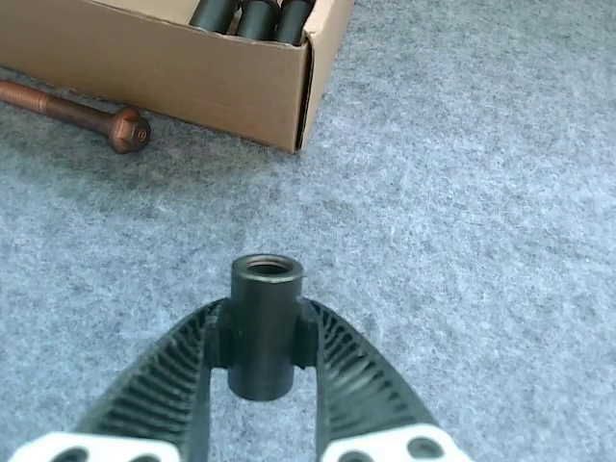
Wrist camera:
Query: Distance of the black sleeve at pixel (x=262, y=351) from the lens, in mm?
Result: Roughly 111 mm.
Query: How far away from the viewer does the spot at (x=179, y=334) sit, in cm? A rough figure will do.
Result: It's about 10 cm away.
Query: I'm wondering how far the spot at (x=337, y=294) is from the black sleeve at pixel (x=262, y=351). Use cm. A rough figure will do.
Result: Around 7 cm.
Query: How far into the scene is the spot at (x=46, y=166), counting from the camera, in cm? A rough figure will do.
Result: The camera is 19 cm from the spot at (x=46, y=166).
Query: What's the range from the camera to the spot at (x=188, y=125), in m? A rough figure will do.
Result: 0.21 m or so.
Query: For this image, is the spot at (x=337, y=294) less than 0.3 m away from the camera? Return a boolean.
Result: True
